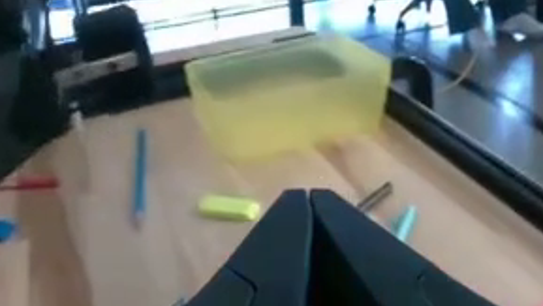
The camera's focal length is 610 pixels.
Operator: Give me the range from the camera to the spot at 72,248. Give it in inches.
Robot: I'd estimate 18.8 inches.
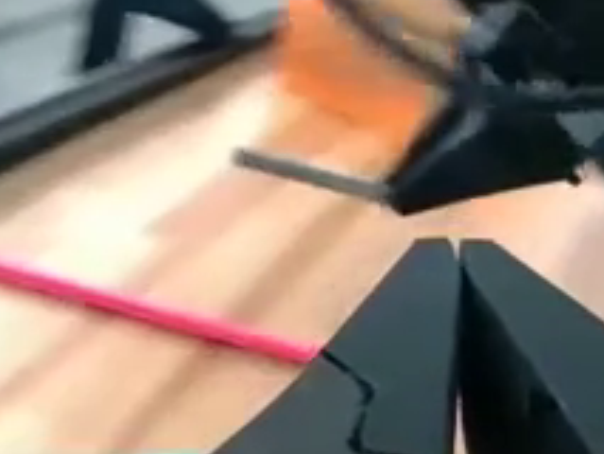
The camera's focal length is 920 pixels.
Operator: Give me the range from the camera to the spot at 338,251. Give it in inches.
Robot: I'd estimate 18.2 inches.
